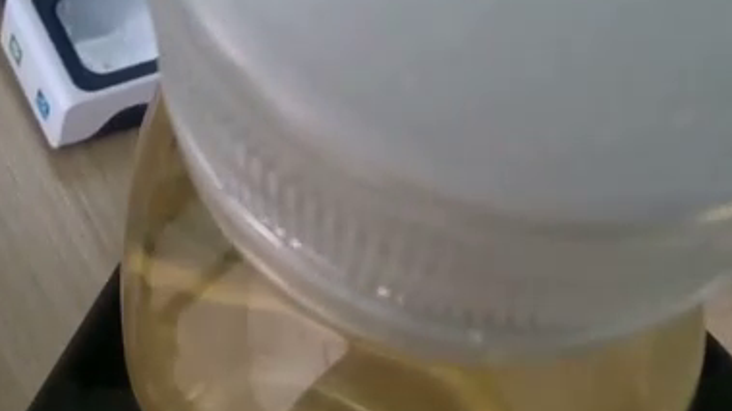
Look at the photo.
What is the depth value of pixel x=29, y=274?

Around 36 centimeters

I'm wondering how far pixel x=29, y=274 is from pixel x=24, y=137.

Around 9 centimeters

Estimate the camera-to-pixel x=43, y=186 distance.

Around 39 centimeters

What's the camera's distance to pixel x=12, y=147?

Around 39 centimeters

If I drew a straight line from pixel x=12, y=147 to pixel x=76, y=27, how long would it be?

Around 9 centimeters

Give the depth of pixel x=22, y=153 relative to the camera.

Around 39 centimeters

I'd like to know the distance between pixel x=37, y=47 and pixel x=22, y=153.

Around 7 centimeters

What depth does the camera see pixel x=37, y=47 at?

Around 37 centimeters

